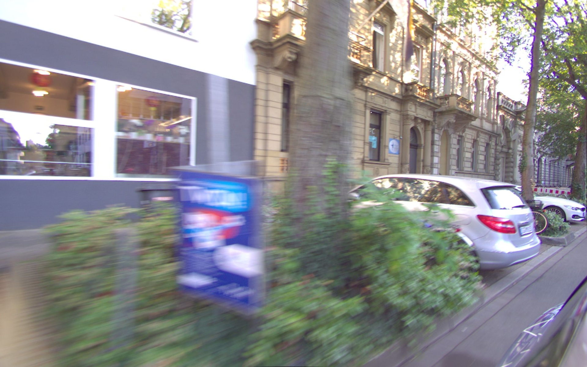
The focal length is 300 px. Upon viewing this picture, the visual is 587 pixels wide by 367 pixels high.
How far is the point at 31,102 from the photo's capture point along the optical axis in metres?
10.2

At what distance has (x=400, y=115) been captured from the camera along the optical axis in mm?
14656

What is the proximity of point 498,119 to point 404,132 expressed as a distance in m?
13.2

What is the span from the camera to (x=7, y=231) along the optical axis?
18.8 feet

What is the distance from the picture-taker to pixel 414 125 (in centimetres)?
1575

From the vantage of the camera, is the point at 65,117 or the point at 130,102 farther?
the point at 130,102

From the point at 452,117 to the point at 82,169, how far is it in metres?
16.4

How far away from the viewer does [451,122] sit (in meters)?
17.1

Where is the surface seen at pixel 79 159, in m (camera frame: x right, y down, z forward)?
(-4.57, -0.43, 6.59)

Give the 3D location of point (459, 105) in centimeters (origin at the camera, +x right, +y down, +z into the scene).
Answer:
(899, -377, 1605)

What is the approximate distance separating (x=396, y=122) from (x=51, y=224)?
13735mm

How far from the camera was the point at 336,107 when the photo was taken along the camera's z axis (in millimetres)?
2797

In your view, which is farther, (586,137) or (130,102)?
(586,137)

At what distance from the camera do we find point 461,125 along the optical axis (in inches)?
696

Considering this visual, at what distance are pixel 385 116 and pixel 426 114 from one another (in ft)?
9.95

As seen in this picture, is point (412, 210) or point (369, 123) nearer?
point (412, 210)

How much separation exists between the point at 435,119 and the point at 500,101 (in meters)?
11.6

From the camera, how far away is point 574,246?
282 inches

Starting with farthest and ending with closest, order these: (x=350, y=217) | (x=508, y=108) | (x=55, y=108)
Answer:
(x=508, y=108) → (x=55, y=108) → (x=350, y=217)

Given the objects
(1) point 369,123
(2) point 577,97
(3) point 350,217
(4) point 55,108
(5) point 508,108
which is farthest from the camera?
(5) point 508,108

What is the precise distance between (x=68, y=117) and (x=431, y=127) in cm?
1545

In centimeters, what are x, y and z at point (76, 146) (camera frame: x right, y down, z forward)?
(-462, -71, 658)

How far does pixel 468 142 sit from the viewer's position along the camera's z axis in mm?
19595
